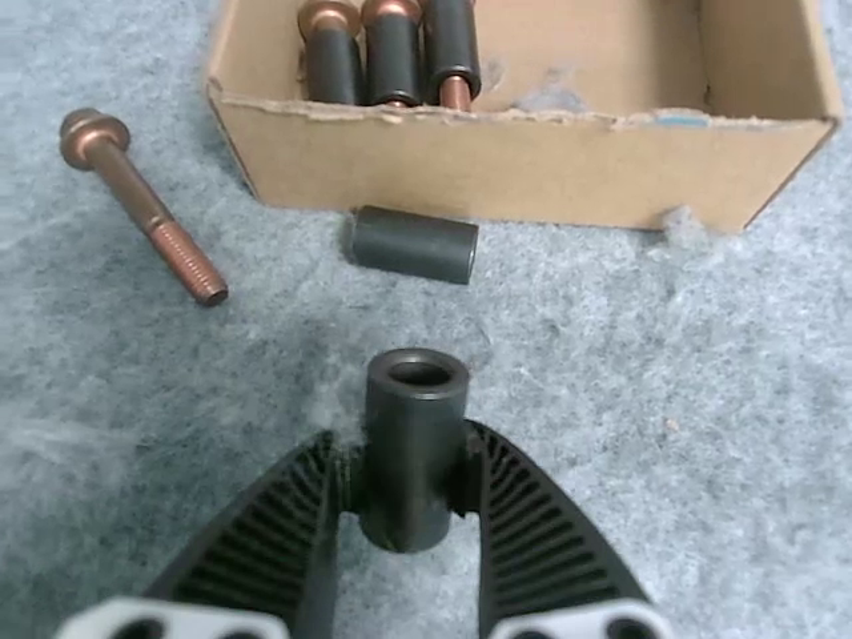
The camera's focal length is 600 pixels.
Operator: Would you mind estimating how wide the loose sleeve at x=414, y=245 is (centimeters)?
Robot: My estimate is 1.7 centimeters.
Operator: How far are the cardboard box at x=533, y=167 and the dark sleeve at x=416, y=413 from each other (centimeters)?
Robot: About 8.4 centimeters, straight-line.
